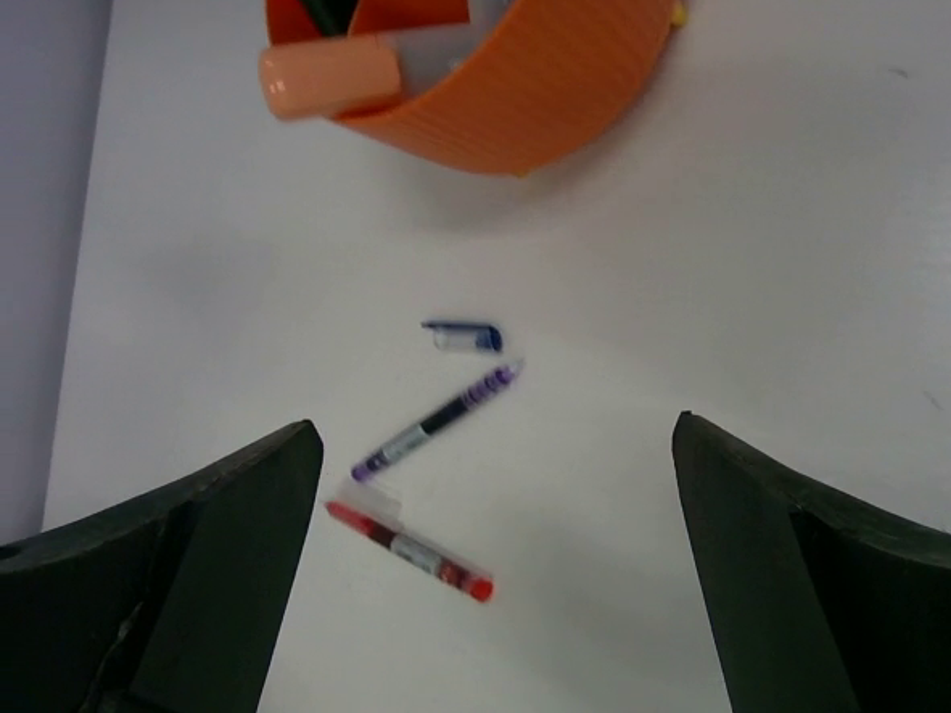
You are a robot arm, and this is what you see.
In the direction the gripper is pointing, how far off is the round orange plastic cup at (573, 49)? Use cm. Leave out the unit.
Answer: 12.5
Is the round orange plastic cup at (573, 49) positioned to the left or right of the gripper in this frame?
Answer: right
